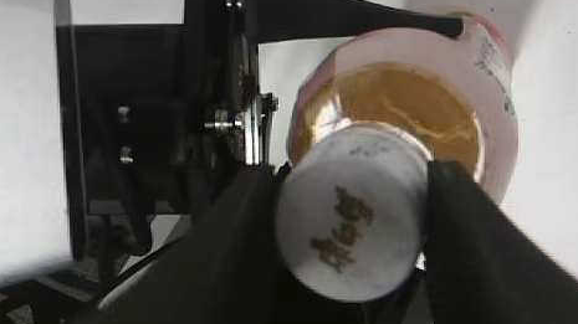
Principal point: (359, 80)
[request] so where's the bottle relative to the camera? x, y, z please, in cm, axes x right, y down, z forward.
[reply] (1.0, 0.5, 14.9)
